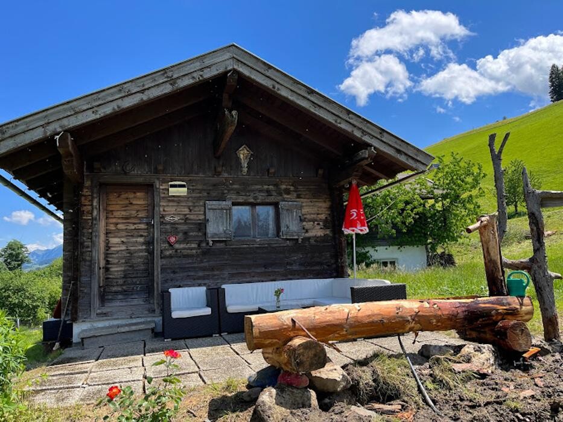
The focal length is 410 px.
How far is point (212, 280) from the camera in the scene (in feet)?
23.4

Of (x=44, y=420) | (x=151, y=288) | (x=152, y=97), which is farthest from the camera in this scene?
(x=151, y=288)

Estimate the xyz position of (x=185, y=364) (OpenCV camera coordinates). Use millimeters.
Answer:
(-1084, 1735, 4660)

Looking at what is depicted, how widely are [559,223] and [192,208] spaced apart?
21911mm

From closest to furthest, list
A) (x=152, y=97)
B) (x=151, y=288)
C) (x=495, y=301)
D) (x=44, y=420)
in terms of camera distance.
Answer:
(x=44, y=420)
(x=495, y=301)
(x=152, y=97)
(x=151, y=288)

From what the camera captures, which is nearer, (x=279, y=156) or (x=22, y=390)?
(x=22, y=390)

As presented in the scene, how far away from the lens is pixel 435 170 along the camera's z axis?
1855cm

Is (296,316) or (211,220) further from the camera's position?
(211,220)

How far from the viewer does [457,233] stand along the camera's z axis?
16.9 meters

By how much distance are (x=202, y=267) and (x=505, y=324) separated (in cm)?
469

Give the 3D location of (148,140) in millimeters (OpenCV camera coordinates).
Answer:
(-2275, -1205, 7070)

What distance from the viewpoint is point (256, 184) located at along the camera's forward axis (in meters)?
7.62

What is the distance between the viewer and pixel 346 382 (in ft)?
10.6

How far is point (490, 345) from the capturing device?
4.14 metres

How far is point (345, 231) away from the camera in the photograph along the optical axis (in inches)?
295

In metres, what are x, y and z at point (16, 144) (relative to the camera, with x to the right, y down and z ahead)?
(-3.20, -0.81, 4.98)

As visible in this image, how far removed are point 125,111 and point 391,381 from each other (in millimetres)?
5238

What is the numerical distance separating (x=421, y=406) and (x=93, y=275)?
529 centimetres

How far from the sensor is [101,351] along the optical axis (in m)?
5.66

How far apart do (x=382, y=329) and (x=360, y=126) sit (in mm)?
3663

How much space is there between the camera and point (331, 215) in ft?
26.3

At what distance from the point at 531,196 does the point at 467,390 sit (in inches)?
107

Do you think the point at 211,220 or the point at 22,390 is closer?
the point at 22,390
